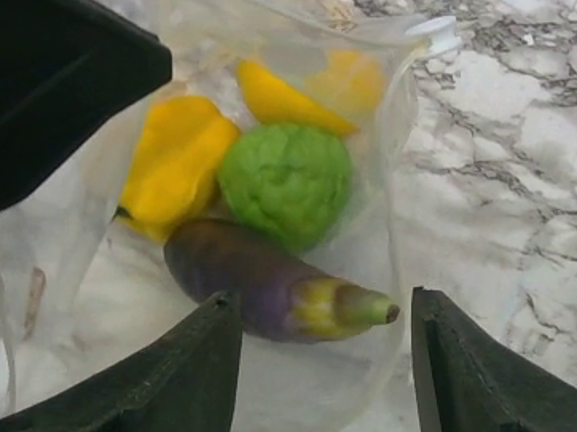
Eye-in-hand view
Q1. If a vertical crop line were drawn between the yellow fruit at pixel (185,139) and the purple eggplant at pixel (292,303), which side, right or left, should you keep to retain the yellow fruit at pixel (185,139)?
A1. left

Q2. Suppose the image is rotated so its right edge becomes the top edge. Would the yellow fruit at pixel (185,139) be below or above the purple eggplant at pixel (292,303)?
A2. below

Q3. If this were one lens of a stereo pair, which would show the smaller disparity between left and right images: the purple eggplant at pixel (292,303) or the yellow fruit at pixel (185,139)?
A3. the yellow fruit

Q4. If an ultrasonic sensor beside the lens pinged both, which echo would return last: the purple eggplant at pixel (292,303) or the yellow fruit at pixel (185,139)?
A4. the yellow fruit

